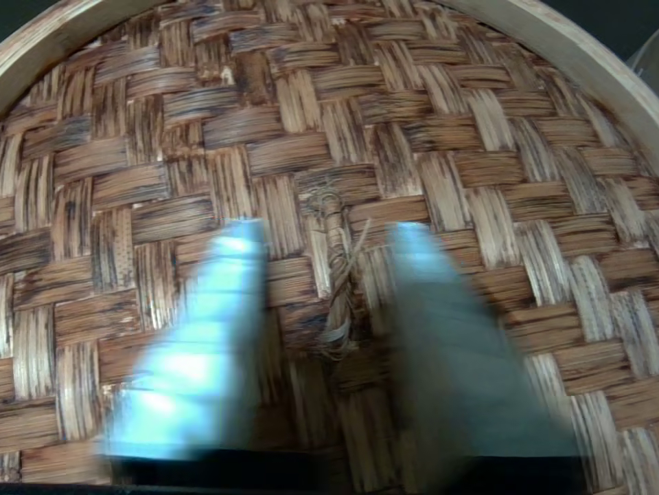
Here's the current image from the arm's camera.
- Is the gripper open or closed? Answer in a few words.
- It is open
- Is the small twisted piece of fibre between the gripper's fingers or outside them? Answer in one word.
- Between
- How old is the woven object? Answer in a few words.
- Can't tell from the photo
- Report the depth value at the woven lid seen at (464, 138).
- Approximately 16.0 cm
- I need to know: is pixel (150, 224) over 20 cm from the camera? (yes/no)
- No
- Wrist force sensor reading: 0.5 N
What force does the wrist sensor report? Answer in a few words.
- 0.5 N
